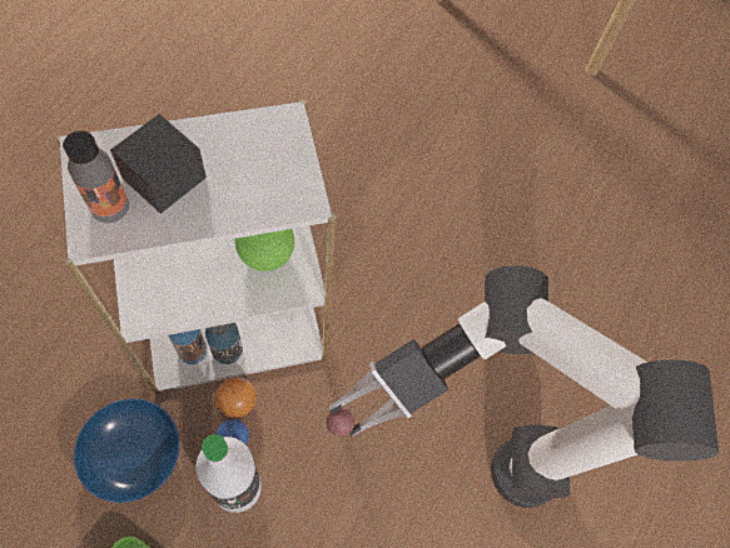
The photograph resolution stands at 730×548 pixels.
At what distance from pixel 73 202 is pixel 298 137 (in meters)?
0.262

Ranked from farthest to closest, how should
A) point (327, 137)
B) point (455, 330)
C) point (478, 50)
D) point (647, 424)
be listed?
point (478, 50), point (327, 137), point (455, 330), point (647, 424)

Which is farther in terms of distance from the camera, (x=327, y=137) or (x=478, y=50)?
(x=478, y=50)

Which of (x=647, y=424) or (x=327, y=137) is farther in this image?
(x=327, y=137)

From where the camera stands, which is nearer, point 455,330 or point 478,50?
point 455,330

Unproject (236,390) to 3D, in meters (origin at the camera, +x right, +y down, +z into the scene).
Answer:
(-0.206, 0.187, 1.143)

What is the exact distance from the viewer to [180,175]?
767mm

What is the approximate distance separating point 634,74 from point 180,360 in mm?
1127

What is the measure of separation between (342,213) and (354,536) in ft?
1.907

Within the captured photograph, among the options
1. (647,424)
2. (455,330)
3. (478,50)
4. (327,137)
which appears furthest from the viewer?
(478,50)

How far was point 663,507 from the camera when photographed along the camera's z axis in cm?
117.0

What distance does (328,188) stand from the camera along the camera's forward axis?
54.70 inches

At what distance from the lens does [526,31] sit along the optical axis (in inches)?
63.04

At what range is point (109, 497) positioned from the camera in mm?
1087

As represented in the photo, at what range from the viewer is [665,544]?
1.144 metres

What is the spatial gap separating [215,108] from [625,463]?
101.5 centimetres

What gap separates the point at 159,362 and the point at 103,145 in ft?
1.599

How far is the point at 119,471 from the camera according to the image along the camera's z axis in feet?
3.711

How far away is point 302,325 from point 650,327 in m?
0.630

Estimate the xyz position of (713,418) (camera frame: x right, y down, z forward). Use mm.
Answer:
(375, 156, 776)

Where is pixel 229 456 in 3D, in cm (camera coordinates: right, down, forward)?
(-17.0, 22.9, 90.1)

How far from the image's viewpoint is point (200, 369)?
3.954ft

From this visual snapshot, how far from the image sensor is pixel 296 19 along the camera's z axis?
1.571 meters
